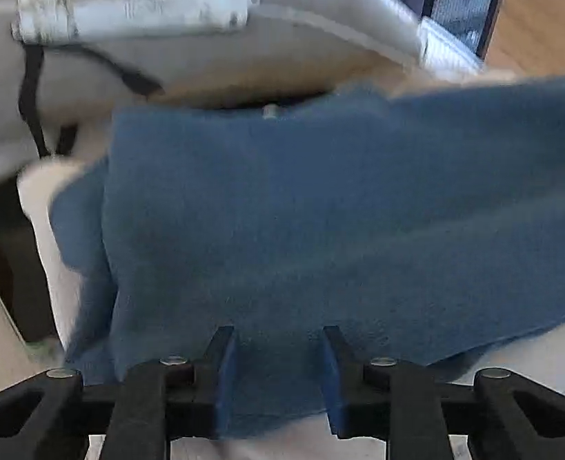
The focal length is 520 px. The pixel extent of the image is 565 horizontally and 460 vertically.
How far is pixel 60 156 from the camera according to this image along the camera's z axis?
0.355 m

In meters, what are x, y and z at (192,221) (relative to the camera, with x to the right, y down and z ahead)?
(-0.032, -0.003, 0.181)

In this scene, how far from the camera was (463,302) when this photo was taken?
0.167m

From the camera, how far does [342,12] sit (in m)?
0.373

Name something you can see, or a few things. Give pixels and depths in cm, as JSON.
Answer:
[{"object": "blue knit sweater", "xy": [361, 226], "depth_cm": 18.8}]

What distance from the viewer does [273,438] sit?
0.175m

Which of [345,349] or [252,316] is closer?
[345,349]

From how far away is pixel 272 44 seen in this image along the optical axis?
356 millimetres

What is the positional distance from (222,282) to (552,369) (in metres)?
0.137

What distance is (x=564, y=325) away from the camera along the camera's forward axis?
0.184m

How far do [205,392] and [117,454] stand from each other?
2.8cm

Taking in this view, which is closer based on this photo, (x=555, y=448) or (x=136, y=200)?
(x=555, y=448)

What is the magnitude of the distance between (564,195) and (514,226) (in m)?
0.038

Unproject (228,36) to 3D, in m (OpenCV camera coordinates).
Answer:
(-0.038, -0.137, 0.348)

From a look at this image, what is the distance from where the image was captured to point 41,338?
260 mm

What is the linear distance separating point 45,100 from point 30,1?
0.270ft

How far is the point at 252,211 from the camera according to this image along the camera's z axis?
0.621ft

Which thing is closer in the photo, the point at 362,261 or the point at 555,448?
the point at 555,448
